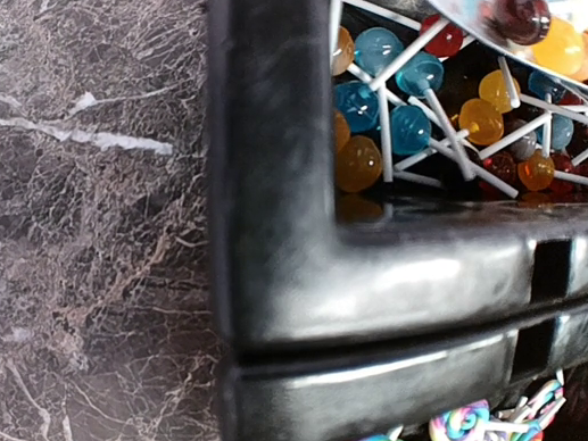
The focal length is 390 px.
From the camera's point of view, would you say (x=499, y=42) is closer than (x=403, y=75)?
Yes

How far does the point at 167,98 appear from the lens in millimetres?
140

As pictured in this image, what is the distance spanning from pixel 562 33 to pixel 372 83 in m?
0.05

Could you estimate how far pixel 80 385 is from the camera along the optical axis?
0.13 m

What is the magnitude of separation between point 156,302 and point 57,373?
55 mm

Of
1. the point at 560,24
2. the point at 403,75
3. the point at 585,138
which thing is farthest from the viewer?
the point at 585,138

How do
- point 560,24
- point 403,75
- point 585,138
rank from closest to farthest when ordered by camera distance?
point 560,24
point 403,75
point 585,138

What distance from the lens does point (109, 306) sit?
5.35 inches

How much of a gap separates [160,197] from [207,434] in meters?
0.10

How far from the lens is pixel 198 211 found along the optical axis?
143 millimetres

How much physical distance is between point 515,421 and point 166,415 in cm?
14.3

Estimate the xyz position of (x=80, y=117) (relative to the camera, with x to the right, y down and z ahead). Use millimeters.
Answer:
(-83, -41, 133)

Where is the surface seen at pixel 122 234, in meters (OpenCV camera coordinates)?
(-0.064, 0.005, 0.137)

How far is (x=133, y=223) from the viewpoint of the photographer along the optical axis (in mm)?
138

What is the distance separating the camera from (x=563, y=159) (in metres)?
0.12

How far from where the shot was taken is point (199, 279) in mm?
143

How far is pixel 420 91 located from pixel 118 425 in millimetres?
166

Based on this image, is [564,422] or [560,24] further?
[564,422]

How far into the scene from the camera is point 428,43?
0.10m

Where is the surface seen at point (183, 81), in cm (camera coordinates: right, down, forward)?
(-4.2, -5.4, 14.1)

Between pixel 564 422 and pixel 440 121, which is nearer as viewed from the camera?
pixel 440 121

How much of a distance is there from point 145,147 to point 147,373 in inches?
3.49

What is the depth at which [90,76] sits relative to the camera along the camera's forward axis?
0.13m
